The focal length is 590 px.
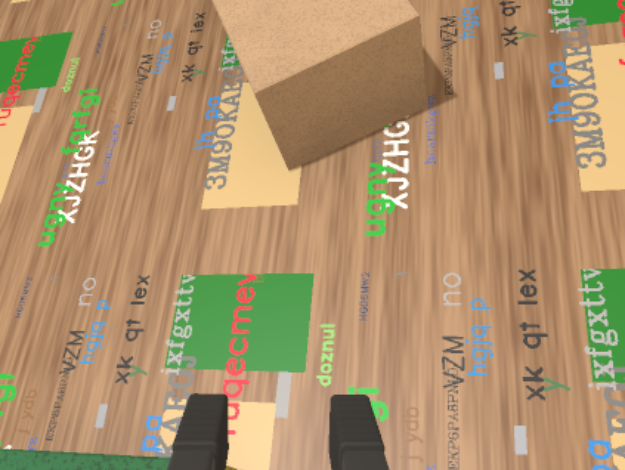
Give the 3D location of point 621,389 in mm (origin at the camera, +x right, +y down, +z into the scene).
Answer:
(115, 58, 222)

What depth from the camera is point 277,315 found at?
0.877 ft

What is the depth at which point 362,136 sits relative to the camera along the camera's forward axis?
0.996 ft

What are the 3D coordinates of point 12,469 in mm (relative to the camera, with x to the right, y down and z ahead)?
(-120, 94, 228)

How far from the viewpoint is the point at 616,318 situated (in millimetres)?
235

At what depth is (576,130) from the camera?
0.913 ft

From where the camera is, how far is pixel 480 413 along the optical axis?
0.229 metres

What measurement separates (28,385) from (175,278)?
3.44 inches

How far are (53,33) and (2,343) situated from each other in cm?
22.0

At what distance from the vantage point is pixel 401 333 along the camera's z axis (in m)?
0.251

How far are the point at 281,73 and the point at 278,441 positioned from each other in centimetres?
15.4

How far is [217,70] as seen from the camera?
349 millimetres

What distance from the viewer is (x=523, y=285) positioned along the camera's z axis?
9.81 inches
